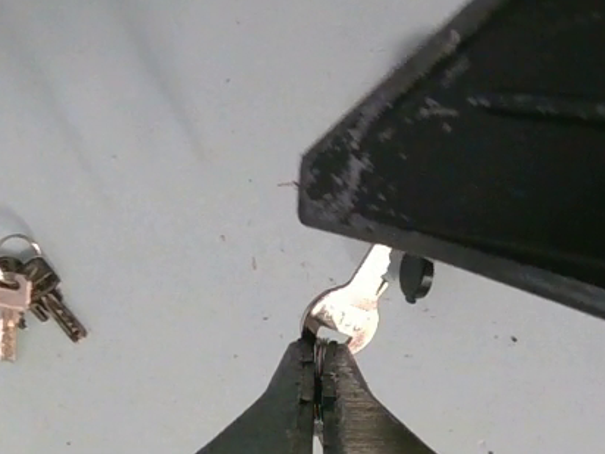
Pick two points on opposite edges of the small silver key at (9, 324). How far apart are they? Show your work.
Physical span ≈ 3.8 cm
Opposite edges: (9, 275), (9, 360)
Apparent span = 360 - 275 = 85 px
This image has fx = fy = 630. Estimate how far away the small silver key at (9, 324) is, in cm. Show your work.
Distance = focal length × physical span / apparent span = 630 × 3.8 / 85 = 28.2 cm
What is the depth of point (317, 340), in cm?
14.6
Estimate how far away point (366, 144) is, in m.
0.10
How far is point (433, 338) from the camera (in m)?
0.29
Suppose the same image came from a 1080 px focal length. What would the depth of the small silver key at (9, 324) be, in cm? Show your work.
Distance = focal length × physical span / apparent span = 1080 × 3.8 / 85 = 48.3 cm
